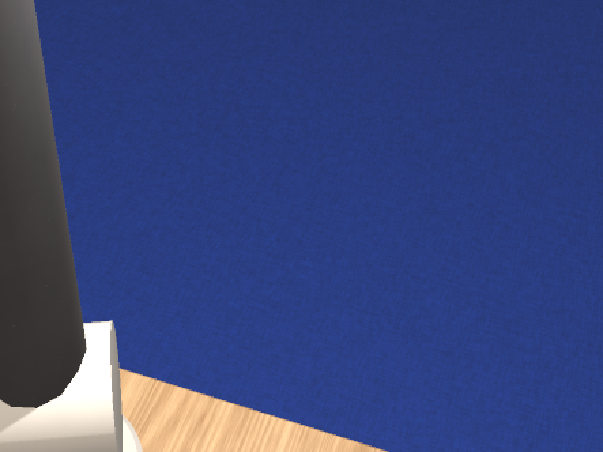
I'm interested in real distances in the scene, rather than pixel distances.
The spot at (399,292) and the spot at (117,417) are 1.31 m apart.
In this image, the depth of the spot at (399,292) is roughly 2.04 m.
The camera is separated from the spot at (117,417) by 0.77 m.
The camera sees the spot at (278,94) at a depth of 2.35 m.
